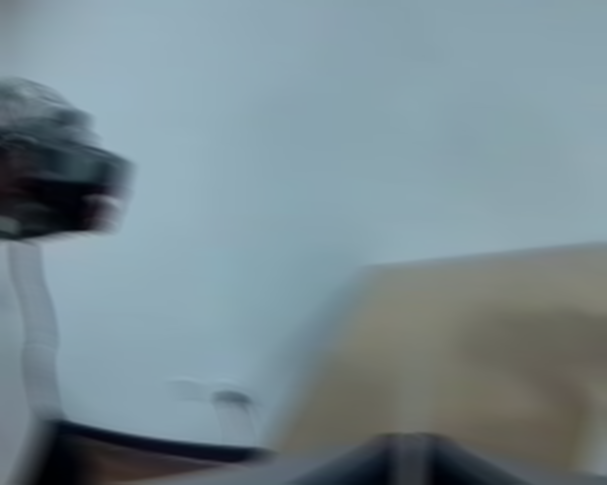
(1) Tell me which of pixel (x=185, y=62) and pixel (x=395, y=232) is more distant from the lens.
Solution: pixel (x=185, y=62)
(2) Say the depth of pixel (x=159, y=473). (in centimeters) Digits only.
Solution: 146.7
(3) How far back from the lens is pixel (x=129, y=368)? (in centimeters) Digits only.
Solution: 134.6
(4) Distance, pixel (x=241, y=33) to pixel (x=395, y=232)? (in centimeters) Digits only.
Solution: 65.9
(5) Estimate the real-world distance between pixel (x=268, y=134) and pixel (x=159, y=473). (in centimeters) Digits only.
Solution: 169.4
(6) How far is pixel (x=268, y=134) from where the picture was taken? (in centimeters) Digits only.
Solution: 84.8
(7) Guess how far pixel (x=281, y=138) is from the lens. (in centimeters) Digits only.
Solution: 83.7
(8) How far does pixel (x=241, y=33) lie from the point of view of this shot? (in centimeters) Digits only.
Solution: 81.8
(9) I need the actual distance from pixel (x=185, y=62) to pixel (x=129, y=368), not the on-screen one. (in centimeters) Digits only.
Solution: 117.5
